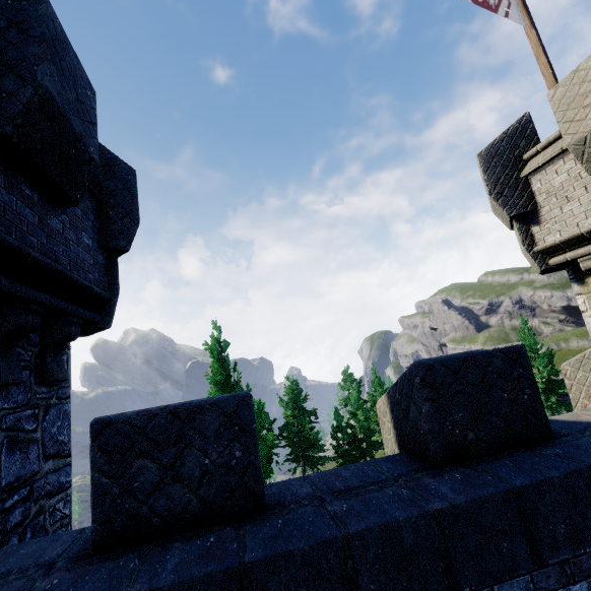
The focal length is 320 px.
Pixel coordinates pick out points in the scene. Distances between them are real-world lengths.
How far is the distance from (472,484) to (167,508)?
2475mm

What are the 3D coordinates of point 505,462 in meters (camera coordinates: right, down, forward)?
(1.89, 1.50, 3.02)

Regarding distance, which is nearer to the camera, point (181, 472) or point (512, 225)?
point (181, 472)

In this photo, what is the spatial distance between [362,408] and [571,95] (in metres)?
33.6

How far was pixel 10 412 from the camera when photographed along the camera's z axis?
11.8ft

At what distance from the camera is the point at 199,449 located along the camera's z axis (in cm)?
281

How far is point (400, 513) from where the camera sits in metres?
2.43

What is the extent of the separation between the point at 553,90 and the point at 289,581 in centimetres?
845

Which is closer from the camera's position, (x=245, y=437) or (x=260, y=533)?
(x=260, y=533)

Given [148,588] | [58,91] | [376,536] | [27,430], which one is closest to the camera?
[148,588]

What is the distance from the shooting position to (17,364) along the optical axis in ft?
11.8

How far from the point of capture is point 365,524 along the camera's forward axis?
2351 mm

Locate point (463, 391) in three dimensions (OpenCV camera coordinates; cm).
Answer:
(169, 96, 334)

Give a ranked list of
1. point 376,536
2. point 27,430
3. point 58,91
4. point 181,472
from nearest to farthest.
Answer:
point 376,536 → point 181,472 → point 58,91 → point 27,430

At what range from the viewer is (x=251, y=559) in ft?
7.12

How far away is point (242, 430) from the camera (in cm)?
290

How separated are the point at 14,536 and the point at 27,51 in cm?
498

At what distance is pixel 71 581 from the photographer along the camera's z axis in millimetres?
2223

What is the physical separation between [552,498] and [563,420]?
176 cm

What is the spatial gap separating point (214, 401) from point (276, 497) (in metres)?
1.08

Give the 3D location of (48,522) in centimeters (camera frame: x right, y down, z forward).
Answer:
(-308, 282, 409)

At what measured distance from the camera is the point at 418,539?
7.77 feet

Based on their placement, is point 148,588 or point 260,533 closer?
point 148,588
